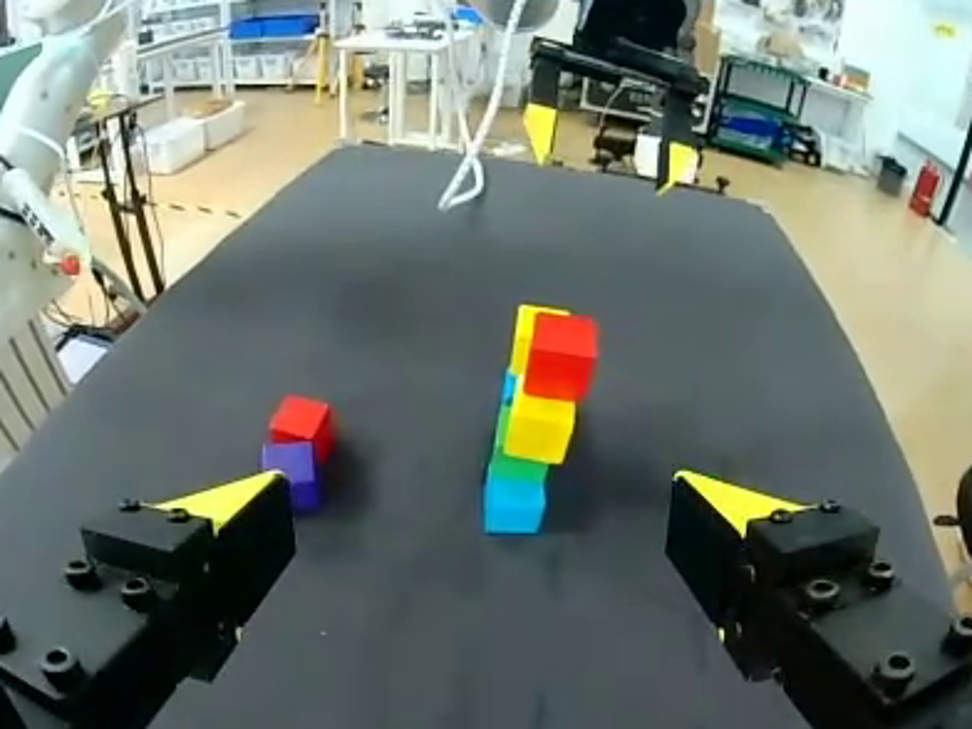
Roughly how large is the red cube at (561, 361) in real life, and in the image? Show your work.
Actual size ≈ 4.0 cm
Endpoints: (554, 398), (571, 315)
Size in the image = √((571 − 554)² + (398 − 315)²) = 85 px
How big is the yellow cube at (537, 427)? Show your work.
Actual size ≈ 3.1 cm
Endpoints: (510, 419), (572, 437)
Size in the image = √((572 − 510)² + (437 − 419)²) = 65 px
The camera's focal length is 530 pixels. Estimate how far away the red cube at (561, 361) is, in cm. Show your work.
Depth = focal length × actual size ÷ size in the image = 530 × 4.0 ÷ 85 = 24.9 cm
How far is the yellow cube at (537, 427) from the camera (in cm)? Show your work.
Depth = focal length × actual size ÷ size in the image = 530 × 3.1 ÷ 65 = 25.3 cm
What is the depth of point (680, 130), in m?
0.36
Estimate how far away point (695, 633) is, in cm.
22.7
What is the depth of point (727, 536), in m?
0.07
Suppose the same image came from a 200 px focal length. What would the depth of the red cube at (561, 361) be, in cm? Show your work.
Depth = focal length × actual size ÷ size in the image = 200 × 4.0 ÷ 85 = 9.4 cm
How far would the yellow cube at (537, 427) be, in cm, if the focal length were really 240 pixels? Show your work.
Depth = focal length × actual size ÷ size in the image = 240 × 3.1 ÷ 65 = 11.4 cm
